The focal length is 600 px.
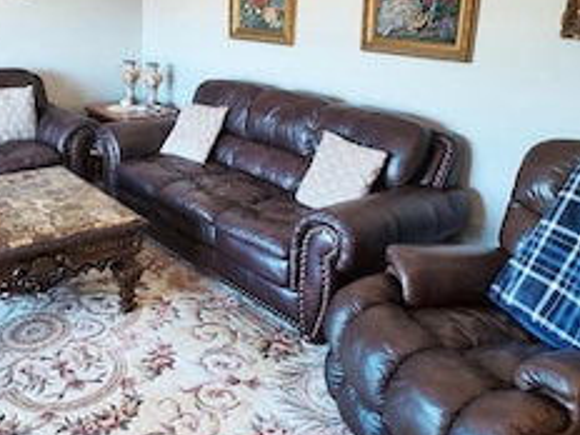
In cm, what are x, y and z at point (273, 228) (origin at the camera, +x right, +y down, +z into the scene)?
(-10, 4, 287)

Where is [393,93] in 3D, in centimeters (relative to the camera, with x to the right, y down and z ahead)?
(55, -71, 338)

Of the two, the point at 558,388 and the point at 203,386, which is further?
the point at 203,386

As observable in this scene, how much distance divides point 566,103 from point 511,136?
0.29m

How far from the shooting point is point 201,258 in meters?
3.26

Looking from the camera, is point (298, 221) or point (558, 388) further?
point (298, 221)

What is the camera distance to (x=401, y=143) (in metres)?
3.04

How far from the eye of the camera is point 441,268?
7.54ft

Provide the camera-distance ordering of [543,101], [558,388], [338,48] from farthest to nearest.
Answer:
[338,48] > [543,101] > [558,388]

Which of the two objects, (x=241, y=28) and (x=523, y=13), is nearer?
(x=523, y=13)

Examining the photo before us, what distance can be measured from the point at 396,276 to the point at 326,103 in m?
1.47

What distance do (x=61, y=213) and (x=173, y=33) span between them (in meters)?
2.51

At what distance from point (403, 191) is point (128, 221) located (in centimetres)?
130

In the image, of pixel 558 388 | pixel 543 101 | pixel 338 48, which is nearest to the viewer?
pixel 558 388

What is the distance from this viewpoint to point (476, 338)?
7.00 ft

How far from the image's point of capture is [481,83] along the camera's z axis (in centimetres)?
299

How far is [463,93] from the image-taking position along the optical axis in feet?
10.1

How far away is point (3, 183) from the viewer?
9.82 ft

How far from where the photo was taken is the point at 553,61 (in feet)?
8.93

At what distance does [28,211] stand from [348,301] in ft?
5.05

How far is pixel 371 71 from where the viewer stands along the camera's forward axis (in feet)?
11.3

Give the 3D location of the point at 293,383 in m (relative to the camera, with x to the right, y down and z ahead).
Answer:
(-0.01, 0.65, 2.55)

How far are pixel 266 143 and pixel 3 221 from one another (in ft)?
5.48
